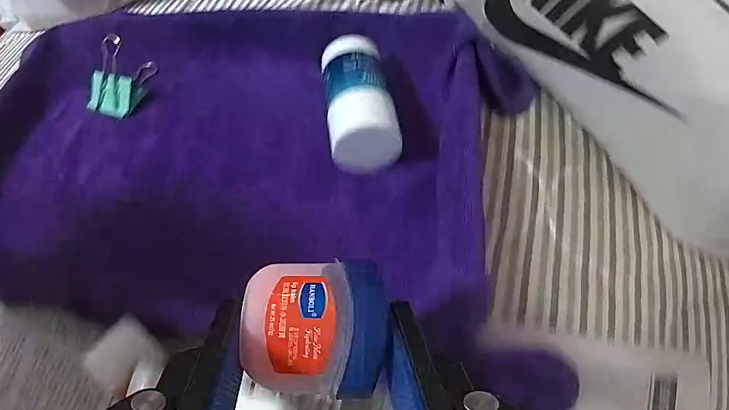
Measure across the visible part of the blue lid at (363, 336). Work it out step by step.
Physical size ~ 3.4 cm
Endpoints: (361, 396), (366, 261)
Size in the image = sqrt((366 - 361)**2 + (396 - 261)**2) = 135 px
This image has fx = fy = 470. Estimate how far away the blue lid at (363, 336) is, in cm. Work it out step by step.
Distance = focal length * physical size / size in the image = 470 * 3.4 / 135 = 11.8 cm
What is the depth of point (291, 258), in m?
0.221
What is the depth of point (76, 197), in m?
0.260
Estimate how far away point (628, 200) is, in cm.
22.2
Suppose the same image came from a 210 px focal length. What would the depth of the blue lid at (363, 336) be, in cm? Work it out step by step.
Distance = focal length * physical size / size in the image = 210 * 3.4 / 135 = 5.3 cm
